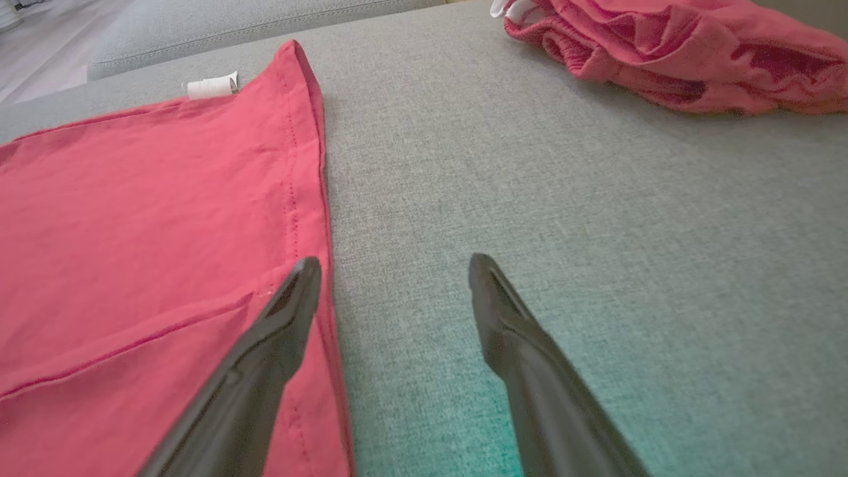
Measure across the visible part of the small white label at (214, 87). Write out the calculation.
Real size: about 3.0 cm
Edge pixels: (187, 93), (235, 83)
Size in pixels = sqrt((235 - 187)^2 + (93 - 83)^2) = 49 px
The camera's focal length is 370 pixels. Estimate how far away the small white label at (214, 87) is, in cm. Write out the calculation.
Depth = focal length * real size / size in pixels = 370 * 3.0 / 49 = 22.7 cm
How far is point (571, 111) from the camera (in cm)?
19.0
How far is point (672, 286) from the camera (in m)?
0.125
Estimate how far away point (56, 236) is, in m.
0.167
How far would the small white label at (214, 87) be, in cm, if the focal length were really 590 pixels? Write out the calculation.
Depth = focal length * real size / size in pixels = 590 * 3.0 / 49 = 36.1 cm
